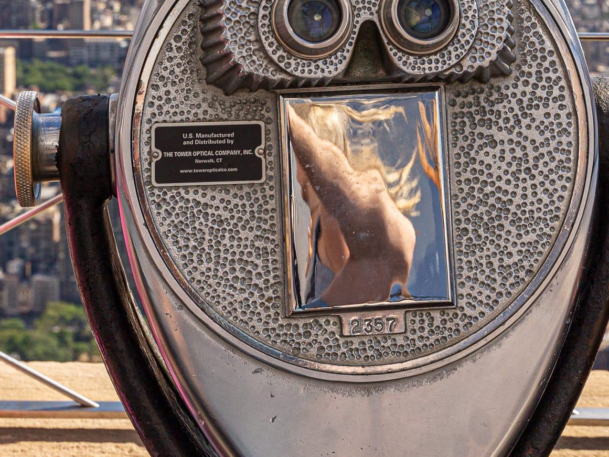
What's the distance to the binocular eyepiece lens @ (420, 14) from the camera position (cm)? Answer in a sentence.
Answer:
The camera is 96.3 cm from the binocular eyepiece lens @ (420, 14).
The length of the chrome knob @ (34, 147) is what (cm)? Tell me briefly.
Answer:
Around 7.2 cm long.
